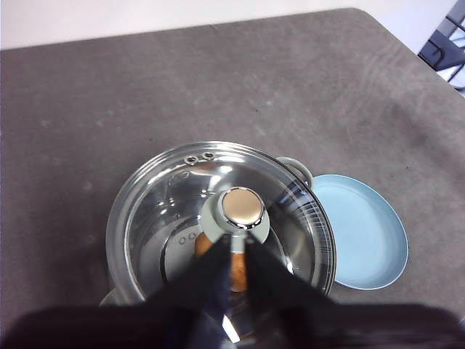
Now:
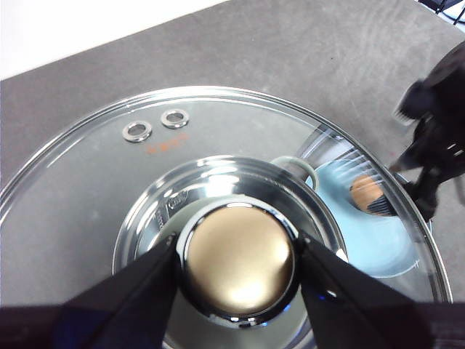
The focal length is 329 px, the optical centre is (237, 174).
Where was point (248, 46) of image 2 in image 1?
[259, 63]
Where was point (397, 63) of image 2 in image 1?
[392, 103]
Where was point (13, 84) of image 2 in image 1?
[29, 54]
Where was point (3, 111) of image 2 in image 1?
[14, 76]
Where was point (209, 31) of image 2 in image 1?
[225, 43]
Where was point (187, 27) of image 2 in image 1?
[204, 35]
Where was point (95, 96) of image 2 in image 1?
[108, 79]
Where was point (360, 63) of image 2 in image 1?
[359, 97]
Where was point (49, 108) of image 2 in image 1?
[61, 82]
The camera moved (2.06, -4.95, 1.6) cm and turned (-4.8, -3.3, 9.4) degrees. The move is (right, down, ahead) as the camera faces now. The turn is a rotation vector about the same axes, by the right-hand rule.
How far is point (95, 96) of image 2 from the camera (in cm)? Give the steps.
Match in image 1: (108, 79)
Lens distortion: small
Corrected for the turn = (108, 79) rotated by (4.8, 3.3, -9.4) degrees = (110, 72)
Shift in y = 72 - 96 = -24 px
Pixels from centre = 72 - 174 = -102 px
Depth = (focal length * move down - pixels from centre * move ahead) / shift = (329 * (-4.95) - (-102) * 1.6) / (-24) = (-1628.55 - (-163.2)) / (-24) = -1465.35 / (-24) = 61.1 cm
